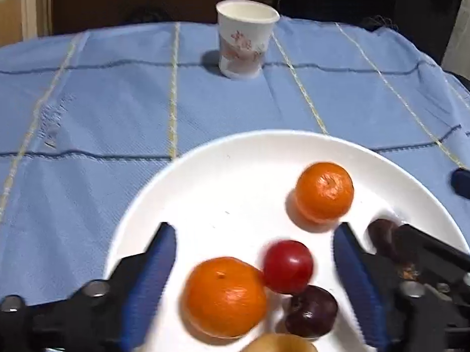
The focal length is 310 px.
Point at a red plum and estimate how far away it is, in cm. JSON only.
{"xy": [287, 267], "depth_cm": 14.8}
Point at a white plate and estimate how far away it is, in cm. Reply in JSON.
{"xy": [228, 177], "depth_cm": 23.5}
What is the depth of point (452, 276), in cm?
10.0
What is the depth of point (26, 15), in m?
0.80
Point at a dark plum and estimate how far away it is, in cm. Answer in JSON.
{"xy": [311, 311], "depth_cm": 15.3}
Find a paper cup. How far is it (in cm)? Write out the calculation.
Pixel: (245, 39)
Edge pixels: (218, 39), (270, 39)
Size in pixels = 270 − 218 = 52 px
True size ≈ 6.1 cm
Depth = focal length × true size ÷ size in pixels = 310 × 6.1 ÷ 52 = 36.4 cm
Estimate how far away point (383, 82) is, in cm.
43.6
